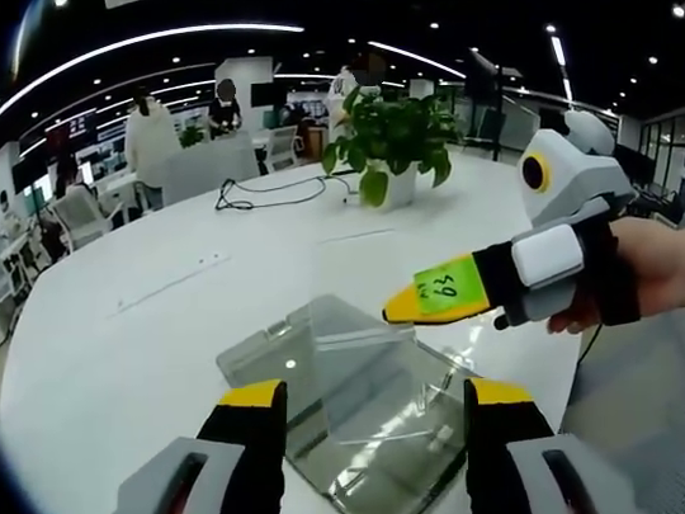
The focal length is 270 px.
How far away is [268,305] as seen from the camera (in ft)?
1.20

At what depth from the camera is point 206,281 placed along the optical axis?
0.42m

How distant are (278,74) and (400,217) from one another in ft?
17.88

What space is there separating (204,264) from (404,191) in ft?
1.62

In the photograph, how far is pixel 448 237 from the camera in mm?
519

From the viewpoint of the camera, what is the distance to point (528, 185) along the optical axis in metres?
0.15

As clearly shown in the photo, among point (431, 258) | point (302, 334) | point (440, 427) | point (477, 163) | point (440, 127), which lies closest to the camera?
point (440, 427)

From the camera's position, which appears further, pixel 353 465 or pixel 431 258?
pixel 431 258

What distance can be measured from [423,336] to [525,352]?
13.4 centimetres

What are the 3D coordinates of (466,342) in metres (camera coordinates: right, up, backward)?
(0.146, -0.102, -0.284)

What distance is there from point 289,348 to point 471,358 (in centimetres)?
20.1

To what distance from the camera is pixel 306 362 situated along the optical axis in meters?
0.25

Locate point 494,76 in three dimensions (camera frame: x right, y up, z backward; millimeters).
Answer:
(1078, 1373, -1422)

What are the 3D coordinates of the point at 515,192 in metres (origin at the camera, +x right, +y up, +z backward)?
(0.656, 0.257, -0.851)

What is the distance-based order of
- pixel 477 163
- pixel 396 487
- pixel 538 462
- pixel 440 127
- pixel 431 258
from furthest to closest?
pixel 477 163, pixel 440 127, pixel 431 258, pixel 396 487, pixel 538 462

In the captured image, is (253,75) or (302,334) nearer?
(302,334)

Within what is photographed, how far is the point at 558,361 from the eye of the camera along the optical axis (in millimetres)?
229

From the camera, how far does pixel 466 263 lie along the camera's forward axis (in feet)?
0.36

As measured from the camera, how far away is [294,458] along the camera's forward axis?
179 millimetres

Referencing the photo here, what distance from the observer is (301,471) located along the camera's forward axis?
0.17 m

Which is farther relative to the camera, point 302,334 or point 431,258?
point 431,258

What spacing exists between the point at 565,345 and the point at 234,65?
5808 mm

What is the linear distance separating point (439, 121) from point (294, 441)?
649mm
